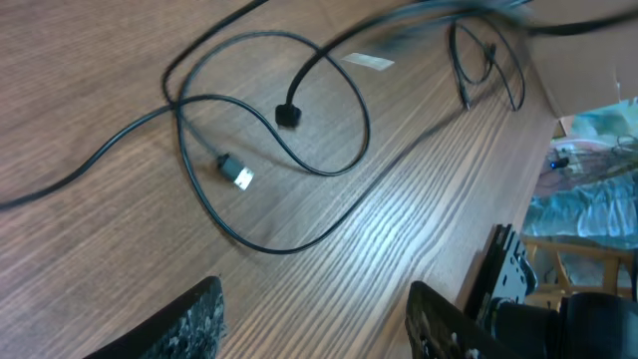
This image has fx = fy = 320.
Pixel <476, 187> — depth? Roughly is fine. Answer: 454 millimeters.
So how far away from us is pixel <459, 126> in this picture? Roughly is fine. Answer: 450 millimeters.
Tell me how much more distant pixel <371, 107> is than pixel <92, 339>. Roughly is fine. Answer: 166 millimeters.
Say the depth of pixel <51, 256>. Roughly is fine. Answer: 175 millimeters.
